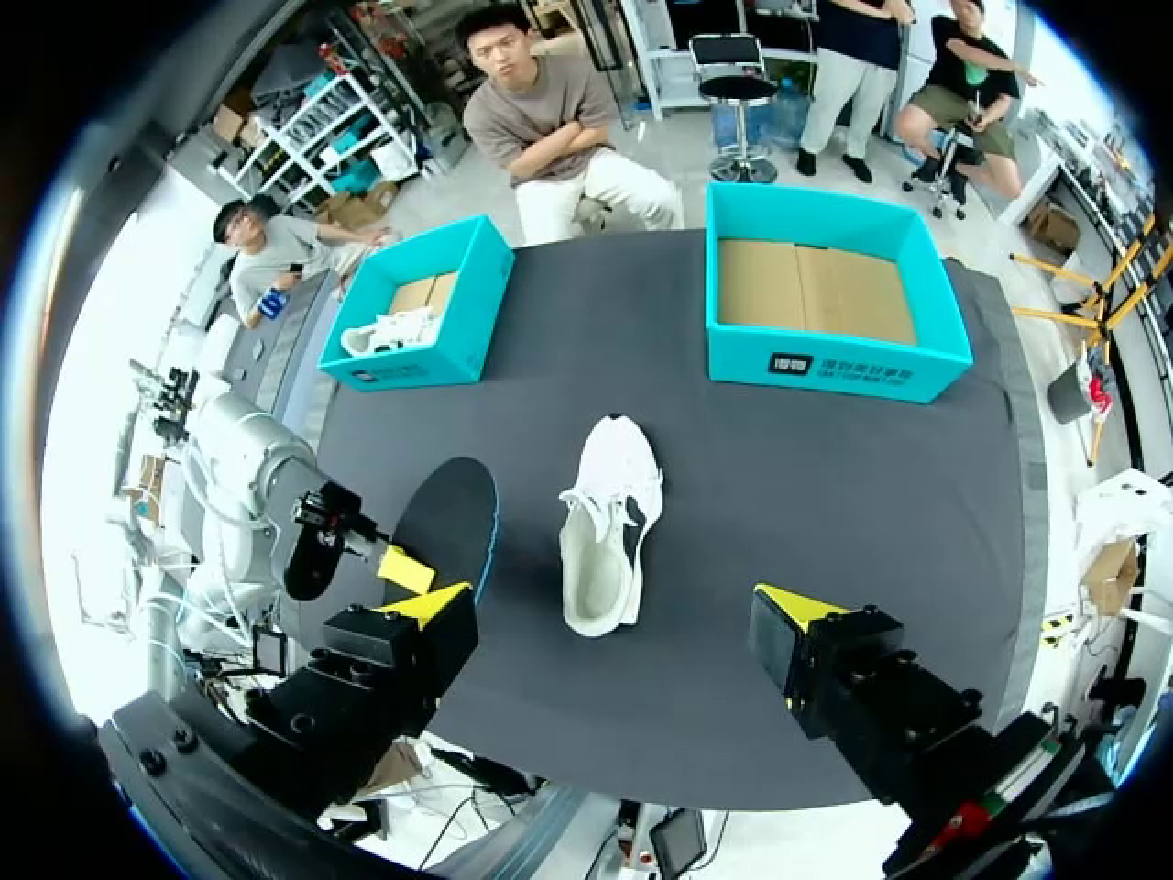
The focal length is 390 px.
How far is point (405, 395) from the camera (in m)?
0.700
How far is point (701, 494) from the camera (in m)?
0.513
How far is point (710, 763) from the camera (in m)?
0.403
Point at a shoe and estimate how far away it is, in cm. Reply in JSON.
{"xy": [605, 523], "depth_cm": 40.4}
